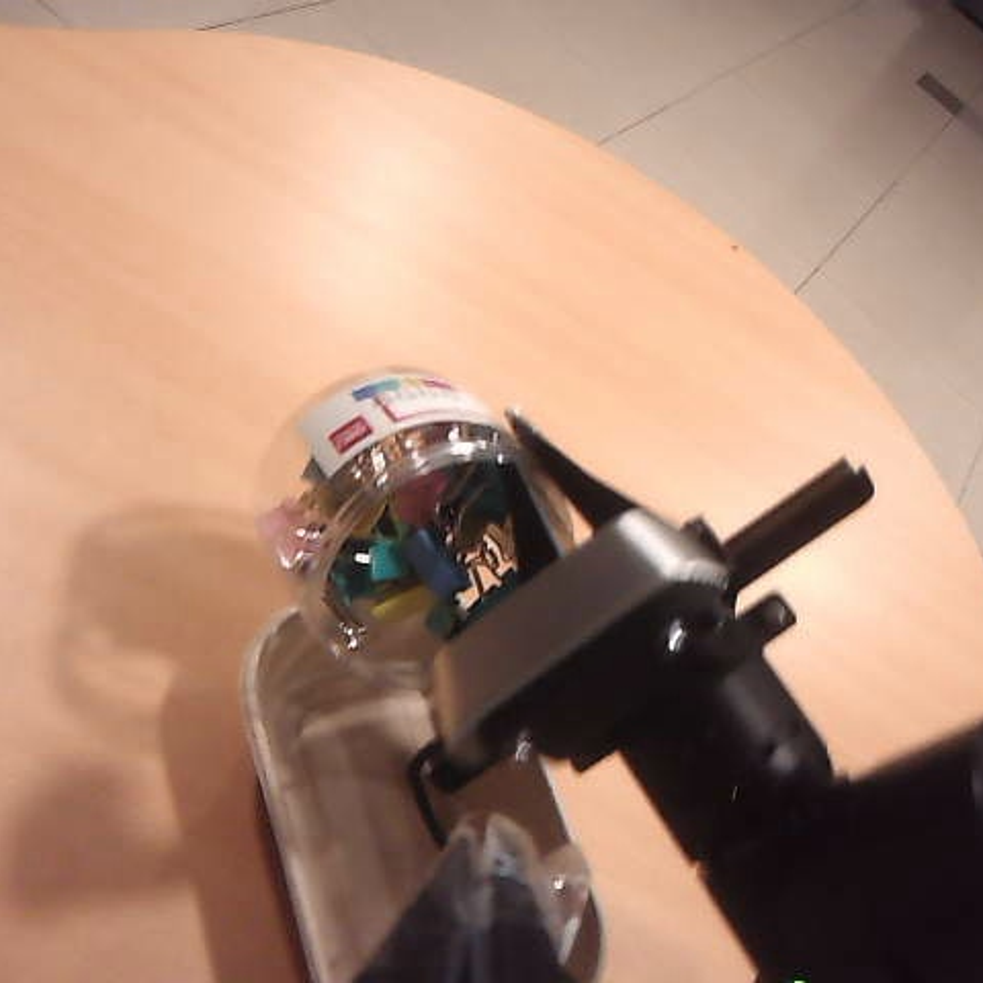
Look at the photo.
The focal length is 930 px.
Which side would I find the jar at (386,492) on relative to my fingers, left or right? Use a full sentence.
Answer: With respect to the fingers, the jar at (386,492) is located on the left.
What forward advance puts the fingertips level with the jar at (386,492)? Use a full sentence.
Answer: The approach depth from the fingertips to the jar at (386,492) is about 20cm.
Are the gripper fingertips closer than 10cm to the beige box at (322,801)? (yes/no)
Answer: no
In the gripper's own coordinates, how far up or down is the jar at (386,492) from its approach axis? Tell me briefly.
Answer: Go 7cm down.
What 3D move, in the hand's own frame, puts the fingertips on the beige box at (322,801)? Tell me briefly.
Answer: Move the gripper 9cm left, 22cm down and 21cm forward.
